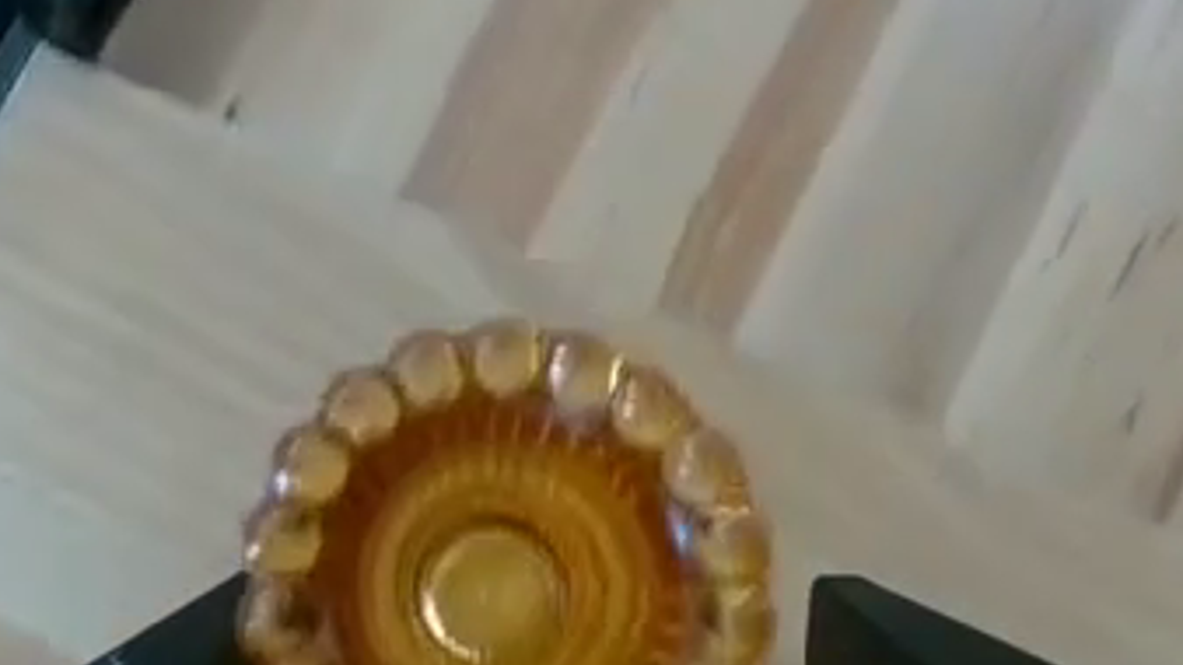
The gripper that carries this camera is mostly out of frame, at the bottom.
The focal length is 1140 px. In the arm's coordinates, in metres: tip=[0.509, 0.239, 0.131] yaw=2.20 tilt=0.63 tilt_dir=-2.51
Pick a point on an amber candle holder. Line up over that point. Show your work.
Amber candle holder: pixel (505, 617)
Going straight down, the gripper lands at: (554, 649)
Offset right in the picture: about -0.005 m
Offset up in the picture: about 0.000 m
Picture right, in the arm's axes = (cos(yaw), sin(yaw)) = (cos(2.20), sin(2.20)) = (-0.589, 0.808)
Picture up, in the arm's axes = (-sin(yaw), cos(yaw)) = (-0.808, -0.589)
Move = offset right * picture right + offset up * picture up = -0.005 * (-0.589, 0.808) + 0.000 * (-0.808, -0.589) = (0.003, -0.004) m
Target = tip + move = (0.509, 0.239) + (0.003, -0.004) = (0.512, 0.235) m
Distance to move = sqrt(0.003^2 + (-0.004)^2) = 0.005 m
Lined up before moving (within 0.02 m)? 0.005 < 0.02, so yes
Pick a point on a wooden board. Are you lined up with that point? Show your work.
Wooden board: pixel (155, 281)
Going straight down, the gripper lands at: (554, 649)
Offset right in the picture: about -0.055 m
Offset up in the picture: about 0.061 m
Picture right, in the arm's axes = (cos(yaw), sin(yaw)) = (cos(2.20), sin(2.20)) = (-0.589, 0.808)
Picture up, in the arm's axes = (-sin(yaw), cos(yaw)) = (-0.808, -0.589)
Move = offset right * picture right + offset up * picture up = -0.055 * (-0.589, 0.808) + 0.061 * (-0.808, -0.589) = (-0.017, -0.080) m
Target = tip + move = (0.509, 0.239) + (-0.017, -0.080) = (0.492, 0.159) m
Distance to move = sqrt((-0.017)^2 + (-0.080)^2) = 0.082 m
Lined up (within 0.02 m)? 0.082 >= 0.02, so no
